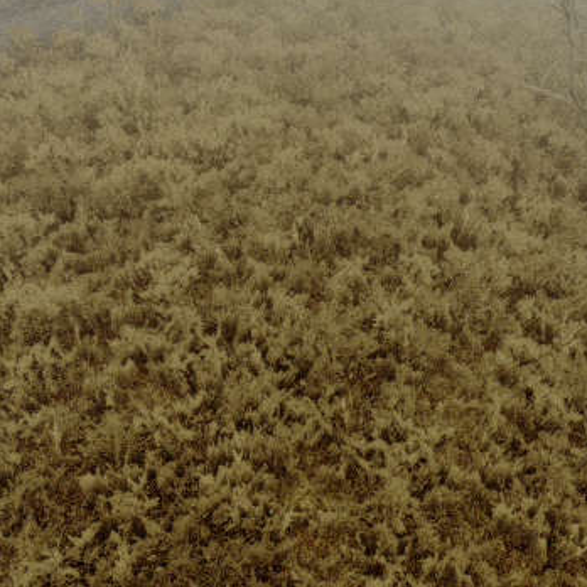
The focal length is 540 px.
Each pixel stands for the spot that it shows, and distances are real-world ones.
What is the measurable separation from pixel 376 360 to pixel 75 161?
15.4ft

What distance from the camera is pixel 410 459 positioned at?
4.27 meters

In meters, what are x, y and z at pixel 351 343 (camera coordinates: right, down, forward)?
(0.57, 0.44, 5.11)

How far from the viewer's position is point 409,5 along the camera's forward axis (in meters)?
13.9

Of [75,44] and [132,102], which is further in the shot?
[75,44]

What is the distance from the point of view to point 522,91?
31.5ft

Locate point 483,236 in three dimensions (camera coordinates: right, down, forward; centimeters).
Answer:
(243, -73, 655)

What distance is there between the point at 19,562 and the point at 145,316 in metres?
2.50

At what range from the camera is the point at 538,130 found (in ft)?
28.2

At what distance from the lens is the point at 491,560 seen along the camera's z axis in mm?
4261

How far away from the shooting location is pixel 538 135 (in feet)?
28.1

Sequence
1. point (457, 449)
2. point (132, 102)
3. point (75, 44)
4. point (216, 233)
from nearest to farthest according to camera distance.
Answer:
point (457, 449) < point (216, 233) < point (132, 102) < point (75, 44)

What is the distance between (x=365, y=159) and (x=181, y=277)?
364cm

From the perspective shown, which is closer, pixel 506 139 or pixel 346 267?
pixel 346 267

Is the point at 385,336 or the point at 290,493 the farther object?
the point at 385,336

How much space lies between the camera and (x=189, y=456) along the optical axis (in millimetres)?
4865

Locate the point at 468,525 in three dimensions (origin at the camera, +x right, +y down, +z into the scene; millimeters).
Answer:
(1444, 1866, 4446)

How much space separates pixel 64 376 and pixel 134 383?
2.04 feet

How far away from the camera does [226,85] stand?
8756 mm

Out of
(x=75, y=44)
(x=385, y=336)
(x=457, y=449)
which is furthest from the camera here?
(x=75, y=44)

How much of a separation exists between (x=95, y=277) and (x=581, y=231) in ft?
20.1

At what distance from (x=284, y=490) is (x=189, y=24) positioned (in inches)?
383

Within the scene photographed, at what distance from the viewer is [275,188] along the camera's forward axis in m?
7.20
